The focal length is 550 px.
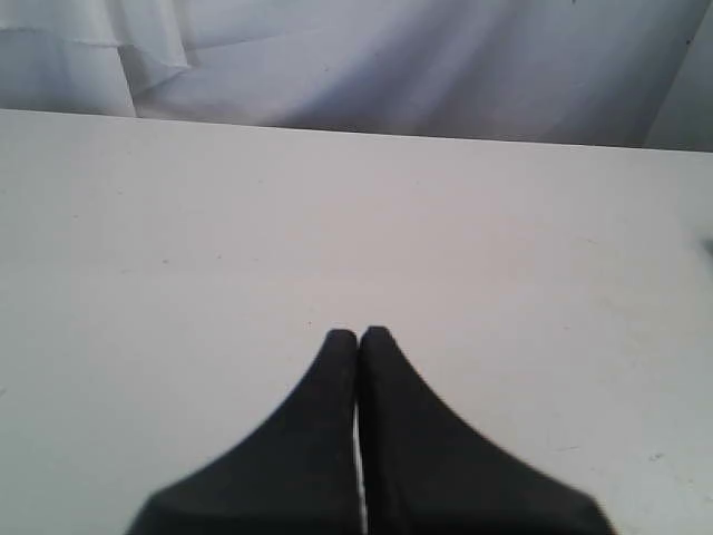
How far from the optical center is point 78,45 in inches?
29.17

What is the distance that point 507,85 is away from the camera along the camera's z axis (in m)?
0.856

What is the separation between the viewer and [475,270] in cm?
45.7

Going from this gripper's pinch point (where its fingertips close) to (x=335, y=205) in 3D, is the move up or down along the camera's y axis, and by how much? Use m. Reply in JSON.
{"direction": "up", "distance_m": 0.068}

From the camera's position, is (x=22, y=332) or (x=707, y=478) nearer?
(x=707, y=478)

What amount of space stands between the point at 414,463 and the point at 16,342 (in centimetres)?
37.9

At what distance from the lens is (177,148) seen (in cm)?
62.6

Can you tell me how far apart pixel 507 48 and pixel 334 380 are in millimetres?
831

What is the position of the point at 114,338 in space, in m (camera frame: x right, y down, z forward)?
(-0.162, 0.064, 0.372)

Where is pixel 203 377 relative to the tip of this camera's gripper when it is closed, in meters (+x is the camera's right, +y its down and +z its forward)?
(-0.097, 0.053, 0.227)

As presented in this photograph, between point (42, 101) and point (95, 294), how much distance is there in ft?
1.721

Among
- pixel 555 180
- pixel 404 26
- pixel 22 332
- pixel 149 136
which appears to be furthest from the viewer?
pixel 404 26

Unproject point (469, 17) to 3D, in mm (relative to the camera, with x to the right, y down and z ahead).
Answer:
(166, -324, 795)

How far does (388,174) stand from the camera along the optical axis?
0.598m

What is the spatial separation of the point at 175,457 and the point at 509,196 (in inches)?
15.99

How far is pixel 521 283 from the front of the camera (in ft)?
1.457

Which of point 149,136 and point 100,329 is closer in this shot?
point 100,329

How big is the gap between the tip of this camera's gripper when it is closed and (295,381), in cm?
23.7

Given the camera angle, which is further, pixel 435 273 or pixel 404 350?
pixel 435 273

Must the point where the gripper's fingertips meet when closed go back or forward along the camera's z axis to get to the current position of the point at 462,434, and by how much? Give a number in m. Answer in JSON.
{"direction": "back", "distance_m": 0.044}

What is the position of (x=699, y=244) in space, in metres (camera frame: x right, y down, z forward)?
(0.316, 0.002, 0.508)

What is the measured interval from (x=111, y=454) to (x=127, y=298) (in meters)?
0.135

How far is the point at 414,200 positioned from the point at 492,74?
0.395 metres

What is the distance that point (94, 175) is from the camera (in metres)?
0.561

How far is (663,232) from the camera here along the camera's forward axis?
52.3 centimetres

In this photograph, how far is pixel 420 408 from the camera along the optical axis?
0.083m

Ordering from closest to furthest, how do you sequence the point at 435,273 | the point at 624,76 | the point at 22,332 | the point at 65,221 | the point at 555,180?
the point at 22,332
the point at 435,273
the point at 65,221
the point at 555,180
the point at 624,76
